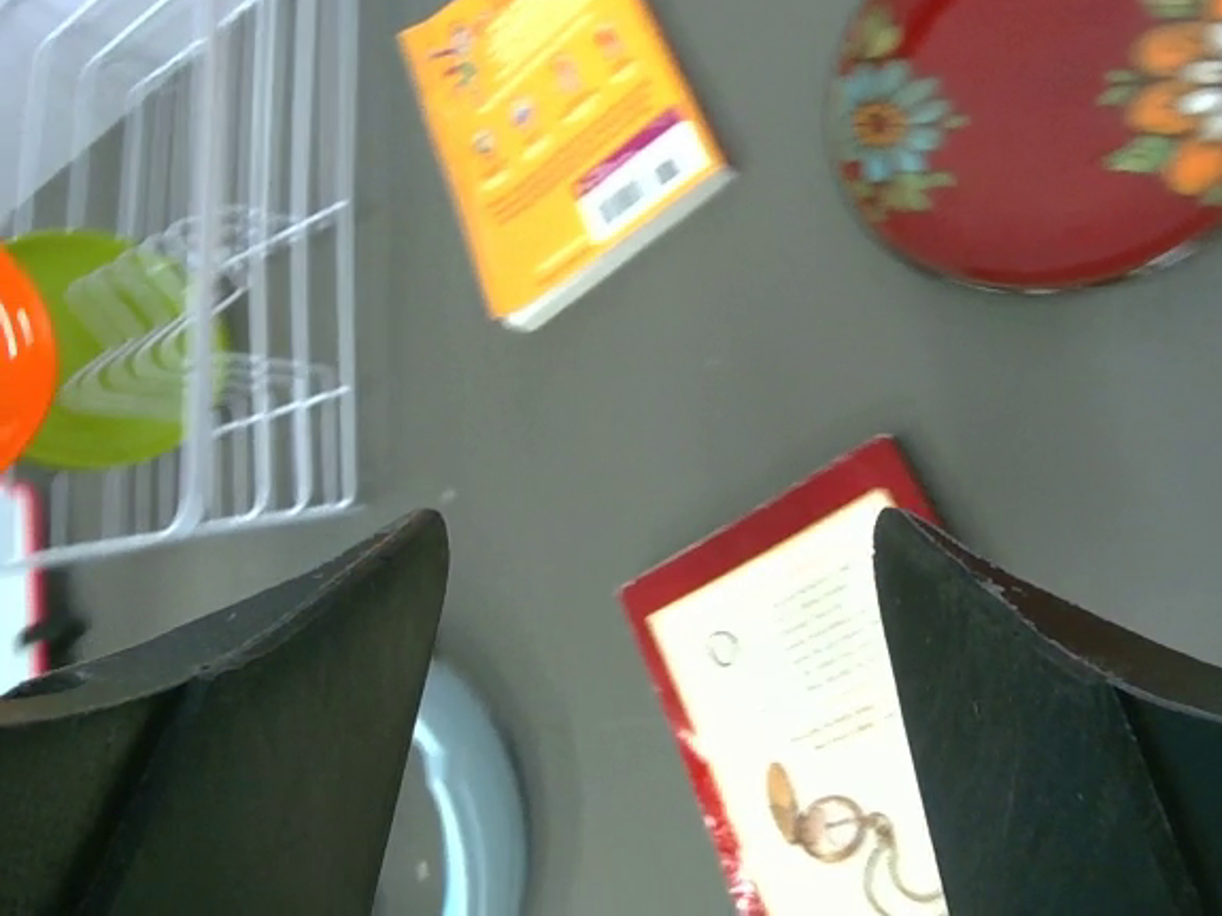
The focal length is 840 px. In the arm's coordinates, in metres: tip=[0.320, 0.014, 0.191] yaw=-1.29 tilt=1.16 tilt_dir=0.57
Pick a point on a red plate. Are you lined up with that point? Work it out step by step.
Red plate: at (1078, 77)
Where the gripper would land if it went straight down: (929, 554)
Gap right in the picture: about 0.063 m
Gap up in the picture: about 0.159 m
Picture right, in the arm's axes = (cos(yaw), sin(yaw)) = (cos(-1.29), sin(-1.29)) = (0.277, -0.961)
Picture up, in the arm's axes = (-sin(yaw), cos(yaw)) = (0.961, 0.277)
Move = gap right * picture right + gap up * picture up = 0.063 * (0.277, -0.961) + 0.159 * (0.961, 0.277) = (0.170, -0.016) m
New position = tip + move = (0.320, 0.014) + (0.170, -0.016) = (0.490, -0.002) m
Length of the move = sqrt(0.170^2 + (-0.016)^2) = 0.171 m
Lined up (within 0.02 m)? 0.171 >= 0.02, so no
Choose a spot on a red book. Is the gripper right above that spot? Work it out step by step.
Red book: at (757, 630)
Where the gripper would land if it went straight down: (929, 554)
Gap right in the picture: about -0.062 m
Gap up in the picture: about -0.028 m
Picture right, in the arm's axes = (cos(yaw), sin(yaw)) = (cos(-1.29), sin(-1.29)) = (0.277, -0.961)
Picture up, in the arm's axes = (-sin(yaw), cos(yaw)) = (0.961, 0.277)
Move = gap right * picture right + gap up * picture up = -0.062 * (0.277, -0.961) + (-0.028) * (0.961, 0.277) = (-0.044, 0.052) m
New position = tip + move = (0.320, 0.014) + (-0.044, 0.052) = (0.276, 0.066) m
Length of the move = sqrt((-0.044)^2 + 0.052^2) = 0.068 m
Lined up (within 0.02 m)? 0.068 >= 0.02, so no
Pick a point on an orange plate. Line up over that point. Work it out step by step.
Orange plate: at (26, 330)
Where the gripper would land if it went straight down: (929, 554)
Gap right in the picture: about -0.399 m
Gap up in the picture: about 0.108 m
Picture right, in the arm's axes = (cos(yaw), sin(yaw)) = (cos(-1.29), sin(-1.29)) = (0.277, -0.961)
Picture up, in the arm's axes = (-sin(yaw), cos(yaw)) = (0.961, 0.277)
Move = gap right * picture right + gap up * picture up = -0.399 * (0.277, -0.961) + 0.108 * (0.961, 0.277) = (-0.007, 0.413) m
New position = tip + move = (0.320, 0.014) + (-0.007, 0.413) = (0.313, 0.427) m
Length of the move = sqrt((-0.007)^2 + 0.413^2) = 0.413 m
Lined up before moving (within 0.02 m)? 0.413 >= 0.02, so no
